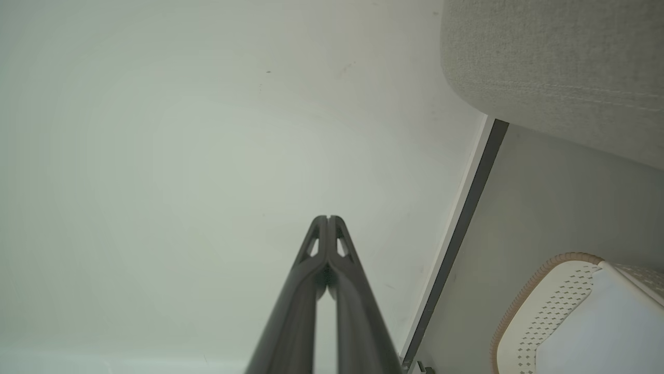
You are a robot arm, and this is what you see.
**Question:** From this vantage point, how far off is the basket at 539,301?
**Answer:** 40.5cm

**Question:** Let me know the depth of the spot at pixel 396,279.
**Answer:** 86.1cm

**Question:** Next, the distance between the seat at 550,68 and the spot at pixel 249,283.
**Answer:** 85.2cm

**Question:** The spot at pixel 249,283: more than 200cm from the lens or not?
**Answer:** Nope

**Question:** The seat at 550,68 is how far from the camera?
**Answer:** 17.8cm

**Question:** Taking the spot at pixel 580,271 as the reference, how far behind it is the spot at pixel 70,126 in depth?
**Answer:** 20.7cm

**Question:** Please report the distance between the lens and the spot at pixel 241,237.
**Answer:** 74.3cm

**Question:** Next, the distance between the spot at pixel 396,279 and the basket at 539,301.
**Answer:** 48.1cm

